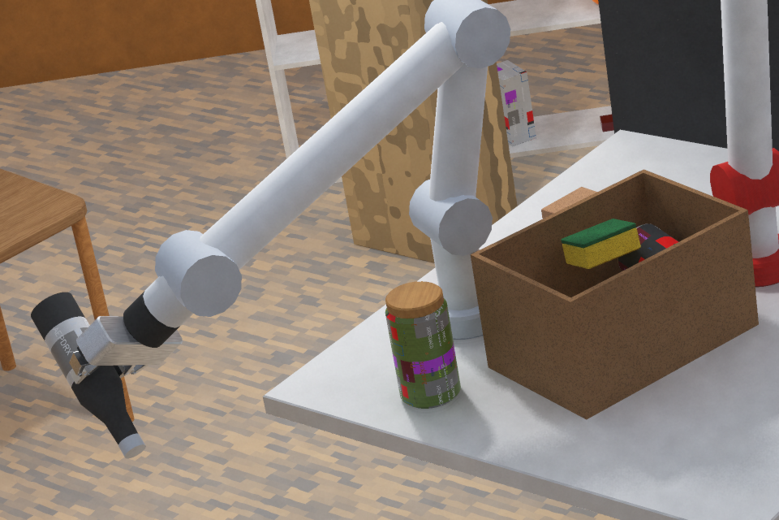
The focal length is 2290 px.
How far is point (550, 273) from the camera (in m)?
3.027
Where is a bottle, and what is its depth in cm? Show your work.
Pixel: (97, 386)
Edge pixels: (47, 298), (137, 454)
Size in the image = sqrt((137 - 47)^2 + (454 - 298)^2) = 180 px
True size ≈ 23.6 cm
Distance = focal length * true size / size in the image = 2290 * 23.6 / 180 = 300.2 cm
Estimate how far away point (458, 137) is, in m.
2.993
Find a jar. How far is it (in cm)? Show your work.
Pixel: (422, 344)
Edge pixels: (411, 282), (432, 407)
Size in the image = sqrt((432 - 411)^2 + (407 - 282)^2) = 127 px
True size ≈ 16.3 cm
Distance = focal length * true size / size in the image = 2290 * 16.3 / 127 = 293.9 cm
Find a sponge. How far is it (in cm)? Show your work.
Pixel: (600, 243)
Edge pixels: (565, 257), (636, 229)
Size in the image = sqrt((636 - 565)^2 + (257 - 229)^2) = 76 px
True size ≈ 9.9 cm
Distance = focal length * true size / size in the image = 2290 * 9.9 / 76 = 298.3 cm
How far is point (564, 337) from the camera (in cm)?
283.5
